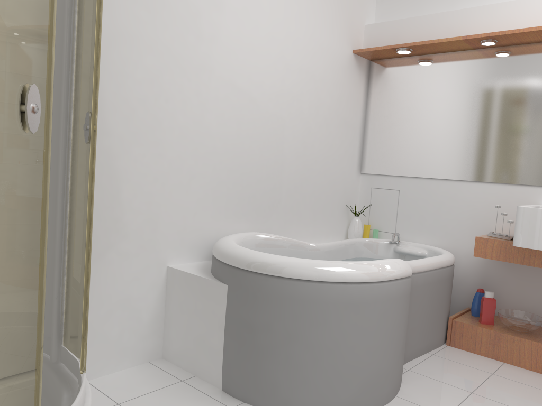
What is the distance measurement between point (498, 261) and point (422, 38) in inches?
63.3

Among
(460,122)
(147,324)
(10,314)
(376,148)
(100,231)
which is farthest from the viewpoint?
(376,148)

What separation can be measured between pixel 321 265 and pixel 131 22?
137 centimetres

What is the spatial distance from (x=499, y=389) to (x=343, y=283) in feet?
3.72

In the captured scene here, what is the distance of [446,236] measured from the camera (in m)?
3.31

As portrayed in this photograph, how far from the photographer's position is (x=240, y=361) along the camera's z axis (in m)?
2.06

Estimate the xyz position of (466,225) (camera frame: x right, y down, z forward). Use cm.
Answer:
(134, 15, 322)

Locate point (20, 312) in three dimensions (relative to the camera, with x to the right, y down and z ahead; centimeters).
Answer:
(-57, 25, 108)

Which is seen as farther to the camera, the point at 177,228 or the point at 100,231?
the point at 177,228

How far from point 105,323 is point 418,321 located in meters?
1.68

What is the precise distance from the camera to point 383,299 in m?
2.02

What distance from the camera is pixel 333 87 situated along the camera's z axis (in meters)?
3.35

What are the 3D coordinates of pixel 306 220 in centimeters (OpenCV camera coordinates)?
(25, 12, 327)

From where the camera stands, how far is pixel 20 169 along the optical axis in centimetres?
104

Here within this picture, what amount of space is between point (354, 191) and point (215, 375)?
2.00 meters

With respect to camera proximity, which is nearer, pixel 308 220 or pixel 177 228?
pixel 177 228

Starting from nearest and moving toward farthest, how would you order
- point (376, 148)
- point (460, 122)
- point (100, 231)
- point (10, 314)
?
point (10, 314) < point (100, 231) < point (460, 122) < point (376, 148)

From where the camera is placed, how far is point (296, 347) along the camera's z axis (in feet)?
6.40

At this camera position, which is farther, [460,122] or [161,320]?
[460,122]

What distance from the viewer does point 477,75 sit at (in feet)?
10.4

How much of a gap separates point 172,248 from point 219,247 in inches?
12.7

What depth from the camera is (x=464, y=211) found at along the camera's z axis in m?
3.23

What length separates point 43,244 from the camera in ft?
3.69
